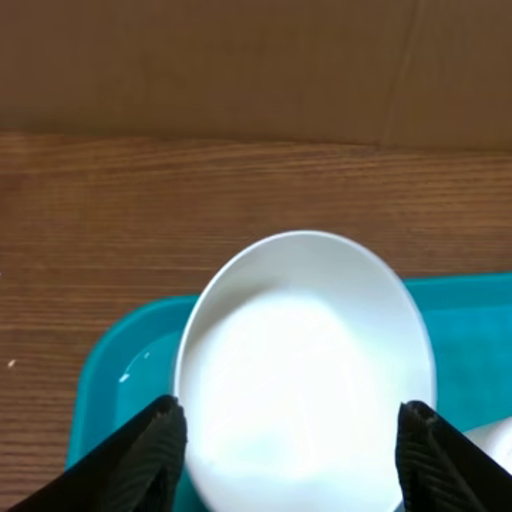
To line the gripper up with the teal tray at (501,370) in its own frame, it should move 115 mm to the right and 96 mm down.
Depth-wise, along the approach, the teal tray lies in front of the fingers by 131 mm.
